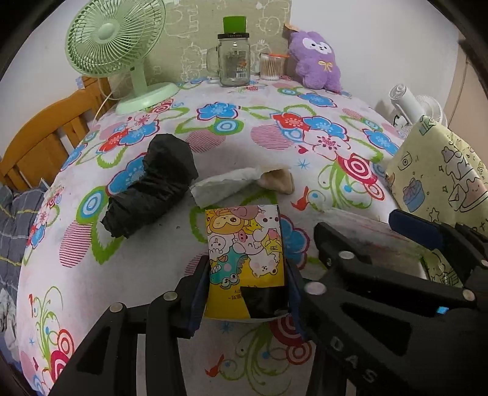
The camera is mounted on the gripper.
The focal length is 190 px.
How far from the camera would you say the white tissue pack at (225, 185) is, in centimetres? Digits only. 14.5
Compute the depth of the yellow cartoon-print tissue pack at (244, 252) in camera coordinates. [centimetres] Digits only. 10.4
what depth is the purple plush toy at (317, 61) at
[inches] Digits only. 13.2
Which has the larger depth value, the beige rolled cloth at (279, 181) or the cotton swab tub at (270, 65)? cotton swab tub
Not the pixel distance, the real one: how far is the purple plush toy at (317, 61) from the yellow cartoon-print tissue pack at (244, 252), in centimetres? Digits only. 50.2
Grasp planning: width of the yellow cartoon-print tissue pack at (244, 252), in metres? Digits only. 0.042
